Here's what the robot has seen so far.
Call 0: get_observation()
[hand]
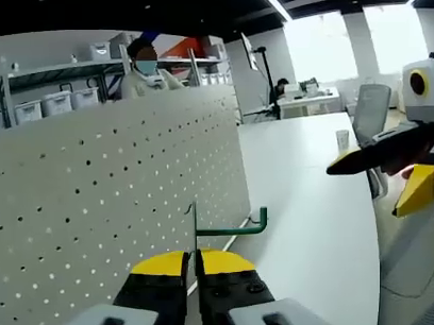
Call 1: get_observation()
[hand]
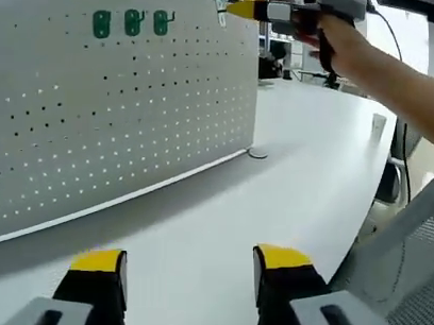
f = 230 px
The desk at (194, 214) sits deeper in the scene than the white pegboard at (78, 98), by 4.4 inches.
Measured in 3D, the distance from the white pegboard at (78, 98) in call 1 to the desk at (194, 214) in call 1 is 10.7 inches.
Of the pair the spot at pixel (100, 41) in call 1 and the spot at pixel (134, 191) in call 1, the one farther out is the spot at pixel (134, 191) in call 1.
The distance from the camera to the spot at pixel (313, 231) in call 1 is 13.9 inches.
